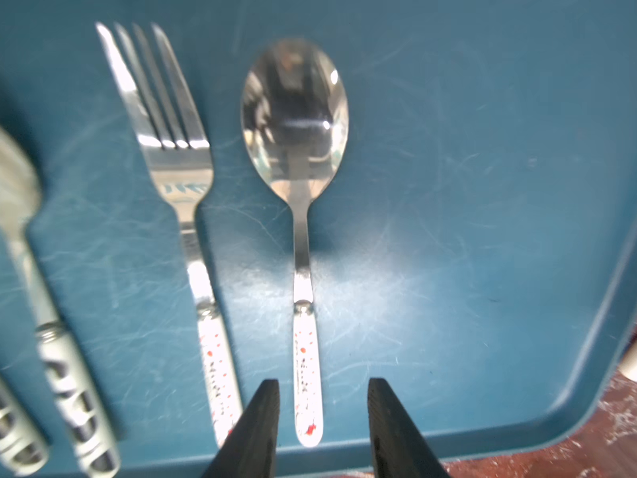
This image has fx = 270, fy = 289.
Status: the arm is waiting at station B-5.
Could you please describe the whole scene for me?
Several pieces of metal cutlery with patterned handles lie on a shiny blue tray, including a fork and a spoon near the middle and more pieces at the left edge. The dark tips of a gripper reach in from the bottom, and a reddish-brown surface shows at the lower right. Light reflects off the tray and the cutlery.
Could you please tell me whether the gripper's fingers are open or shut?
The gripper's fingers are open.
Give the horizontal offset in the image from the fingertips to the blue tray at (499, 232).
8cm to the right
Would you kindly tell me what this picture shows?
It shows a fork, spoons and part of another patterned handle on a blue tray, with two dark gripper fingers at the bottom.
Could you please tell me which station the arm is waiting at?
Station B-5.
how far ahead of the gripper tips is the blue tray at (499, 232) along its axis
around 5cm
